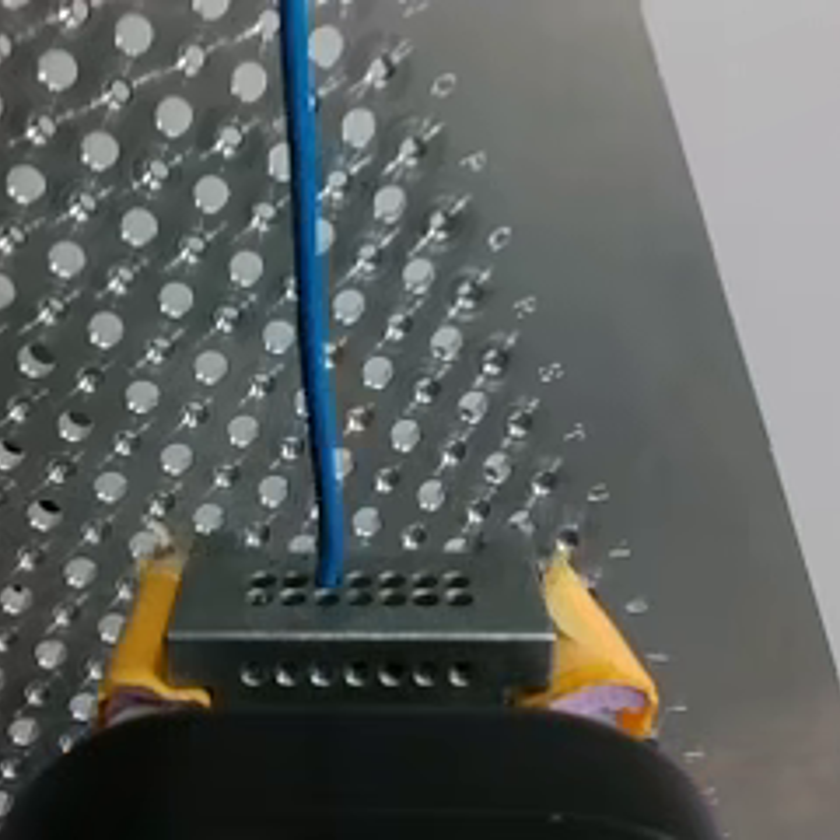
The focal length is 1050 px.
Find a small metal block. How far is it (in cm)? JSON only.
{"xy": [425, 635], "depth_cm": 10.7}
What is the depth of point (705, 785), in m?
0.340
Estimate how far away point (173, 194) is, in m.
0.261
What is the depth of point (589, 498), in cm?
30.0
